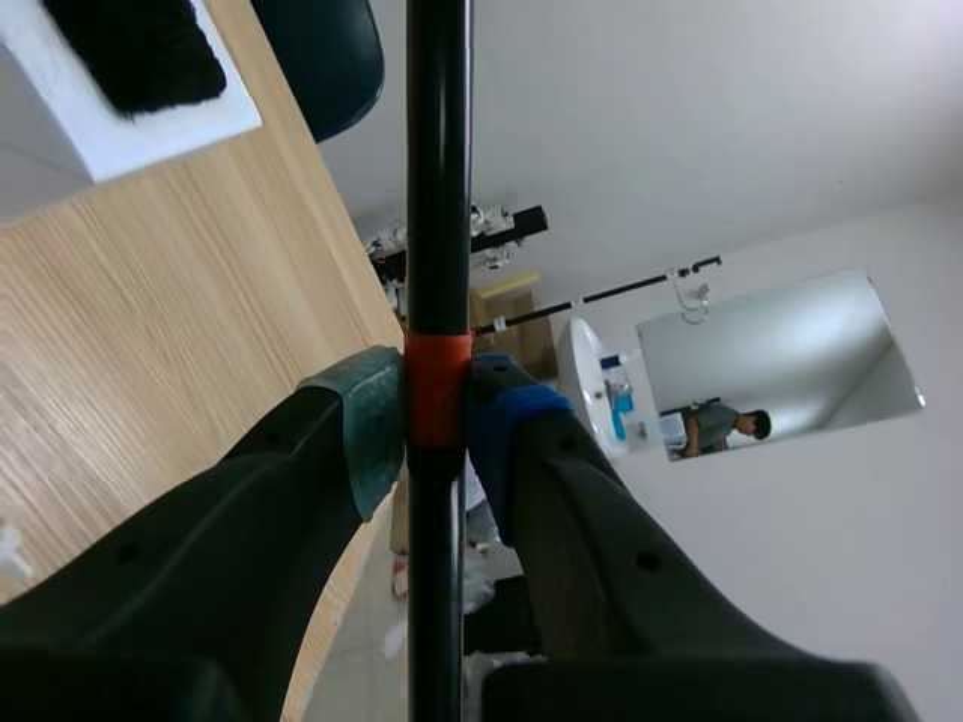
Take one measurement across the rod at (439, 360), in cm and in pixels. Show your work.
True span ~ 1.2 cm
Edge pixels: (406, 360), (467, 361)
Span in pixels = sqrt((467 - 406)**2 + (361 - 360)**2) = 61 px
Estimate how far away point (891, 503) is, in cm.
211.4
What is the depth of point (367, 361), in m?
0.11
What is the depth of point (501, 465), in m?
0.10
